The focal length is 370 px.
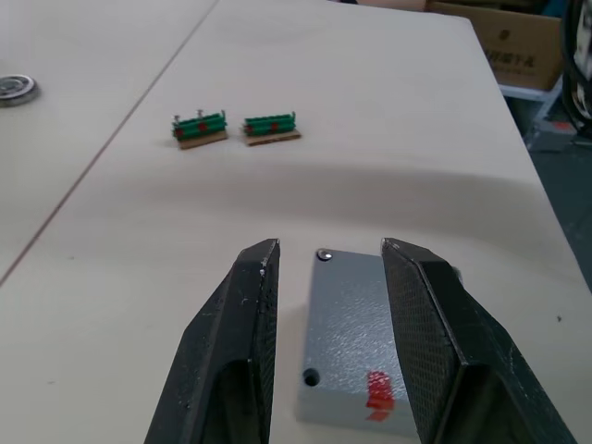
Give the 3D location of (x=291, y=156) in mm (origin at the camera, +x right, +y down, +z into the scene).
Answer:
(-5, -57, 327)

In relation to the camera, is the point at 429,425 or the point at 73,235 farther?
the point at 73,235

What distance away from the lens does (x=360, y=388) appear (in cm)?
14.4

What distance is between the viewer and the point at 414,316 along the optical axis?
0.075 meters

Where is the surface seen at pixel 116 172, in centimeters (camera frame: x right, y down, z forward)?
(-15.1, -4.0, 30.2)

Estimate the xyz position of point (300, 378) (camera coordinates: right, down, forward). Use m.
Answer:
(0.001, 0.063, 0.145)

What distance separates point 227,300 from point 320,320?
0.101 metres

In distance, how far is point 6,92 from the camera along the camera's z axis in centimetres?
34.4

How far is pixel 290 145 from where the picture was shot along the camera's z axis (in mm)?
337

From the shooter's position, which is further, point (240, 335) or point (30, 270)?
point (30, 270)

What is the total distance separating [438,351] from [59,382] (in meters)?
0.213

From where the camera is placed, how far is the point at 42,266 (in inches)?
9.40

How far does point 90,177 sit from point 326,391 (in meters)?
0.259

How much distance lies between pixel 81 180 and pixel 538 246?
366 millimetres

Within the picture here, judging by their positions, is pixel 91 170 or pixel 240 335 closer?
pixel 240 335

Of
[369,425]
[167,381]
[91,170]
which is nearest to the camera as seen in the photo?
[167,381]

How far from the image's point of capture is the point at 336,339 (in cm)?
15.7

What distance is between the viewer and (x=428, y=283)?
71 millimetres

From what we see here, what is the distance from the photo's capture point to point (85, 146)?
320 mm

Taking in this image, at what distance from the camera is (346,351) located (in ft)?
0.505

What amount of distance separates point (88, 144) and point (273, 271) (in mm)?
310

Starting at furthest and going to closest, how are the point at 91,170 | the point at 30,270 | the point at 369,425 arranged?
the point at 91,170
the point at 30,270
the point at 369,425
